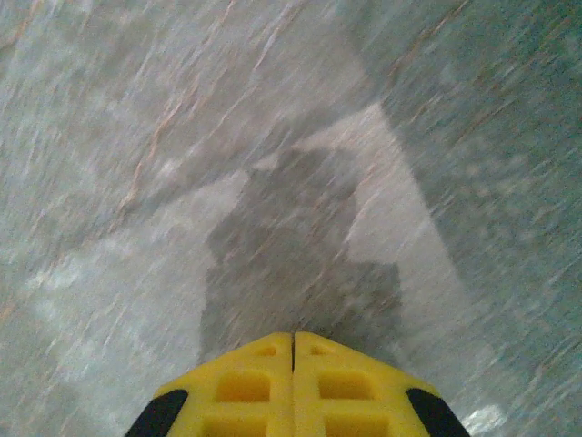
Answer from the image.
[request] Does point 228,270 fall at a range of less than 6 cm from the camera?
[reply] no
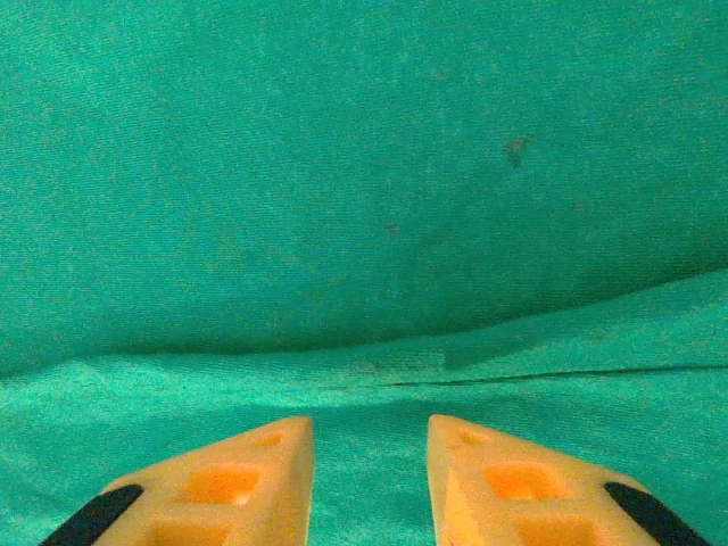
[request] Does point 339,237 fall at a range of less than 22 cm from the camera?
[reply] yes
